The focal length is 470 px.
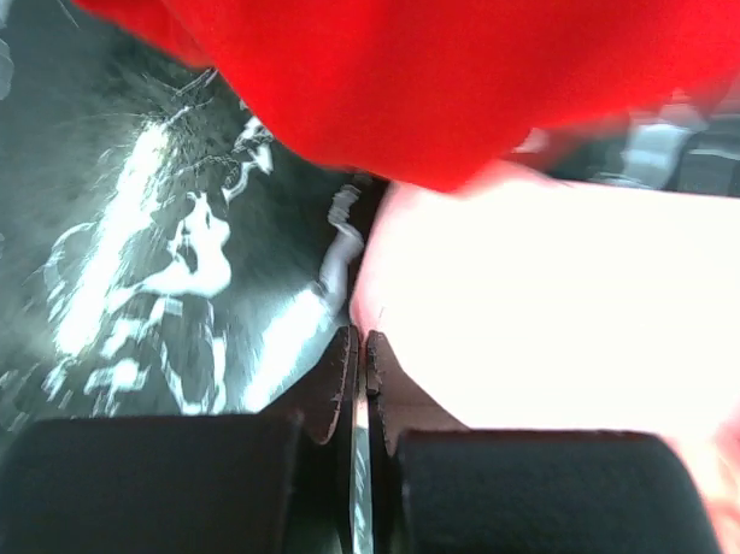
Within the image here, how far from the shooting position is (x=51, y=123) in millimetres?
168

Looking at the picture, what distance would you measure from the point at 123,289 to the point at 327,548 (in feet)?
0.526

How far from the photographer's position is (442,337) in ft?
0.701

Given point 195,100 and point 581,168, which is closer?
point 195,100

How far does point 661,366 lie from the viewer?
0.235 m

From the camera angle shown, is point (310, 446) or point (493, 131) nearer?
point (310, 446)

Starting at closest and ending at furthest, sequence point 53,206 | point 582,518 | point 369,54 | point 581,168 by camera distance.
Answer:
point 582,518 < point 369,54 < point 53,206 < point 581,168

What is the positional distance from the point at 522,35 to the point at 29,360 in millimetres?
212

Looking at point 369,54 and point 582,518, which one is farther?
point 369,54

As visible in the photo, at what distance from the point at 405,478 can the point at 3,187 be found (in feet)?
0.654

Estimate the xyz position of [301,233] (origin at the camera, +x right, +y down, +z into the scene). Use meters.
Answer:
(-0.029, -0.019, 0.199)

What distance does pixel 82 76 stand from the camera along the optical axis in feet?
0.546

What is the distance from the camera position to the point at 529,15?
99mm

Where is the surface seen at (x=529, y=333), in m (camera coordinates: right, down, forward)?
(0.075, 0.026, 0.219)

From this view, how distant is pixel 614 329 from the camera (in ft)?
0.736

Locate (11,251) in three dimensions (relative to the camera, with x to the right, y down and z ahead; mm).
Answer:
(-136, -10, 177)

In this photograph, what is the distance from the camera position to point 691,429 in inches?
9.96

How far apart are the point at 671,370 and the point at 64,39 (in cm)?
30.0

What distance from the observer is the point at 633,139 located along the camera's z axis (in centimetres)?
21.8

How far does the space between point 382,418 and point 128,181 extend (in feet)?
0.492

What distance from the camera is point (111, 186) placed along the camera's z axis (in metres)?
0.178

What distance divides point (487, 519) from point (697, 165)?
259 mm

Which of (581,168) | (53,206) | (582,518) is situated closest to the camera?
(582,518)
